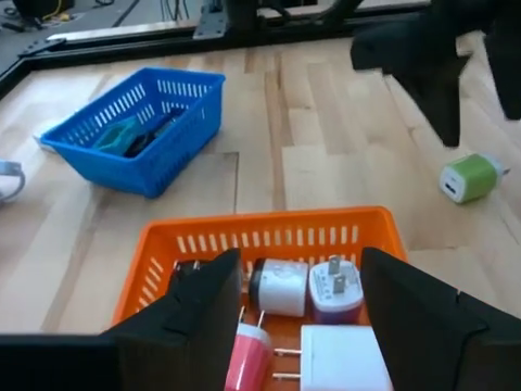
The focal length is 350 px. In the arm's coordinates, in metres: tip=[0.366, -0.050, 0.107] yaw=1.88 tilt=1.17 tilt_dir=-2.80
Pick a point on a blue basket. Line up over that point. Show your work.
Blue basket: at (156, 91)
Where the gripper would land: (309, 372)
Offset right in the picture ≈ -0.152 m
Offset up in the picture ≈ 0.316 m
Picture right, in the arm's axes = (cos(yaw), sin(yaw)) = (cos(1.88), sin(1.88)) = (-0.304, 0.953)
Picture up, in the arm's axes = (-sin(yaw), cos(yaw)) = (-0.953, -0.304)
Move = offset right · picture right + offset up · picture up = -0.152 · (-0.304, 0.953) + 0.316 · (-0.953, -0.304) = (-0.255, -0.241) m
Target = tip + move = (0.366, -0.050) + (-0.255, -0.241) = (0.111, -0.291) m
Length of the move = √((-0.255)² + (-0.241)²) = 0.351 m
Already lined up (within 0.02 m)? 0.351 ≥ 0.02, so no
